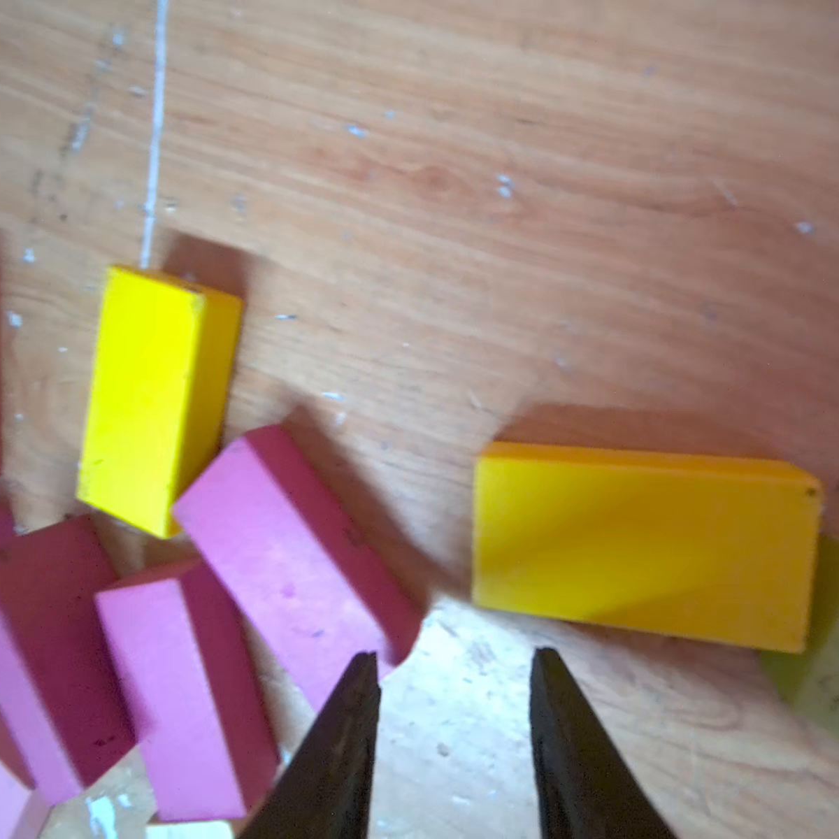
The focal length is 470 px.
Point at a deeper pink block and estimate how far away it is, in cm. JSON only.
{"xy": [25, 589], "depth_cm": 12.4}
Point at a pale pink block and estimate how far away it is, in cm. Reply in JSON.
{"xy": [324, 601], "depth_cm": 10.9}
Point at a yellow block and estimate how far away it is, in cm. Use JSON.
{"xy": [635, 540], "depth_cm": 8.8}
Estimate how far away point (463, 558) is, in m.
0.114
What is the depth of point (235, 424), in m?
0.127
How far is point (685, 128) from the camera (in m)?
0.092
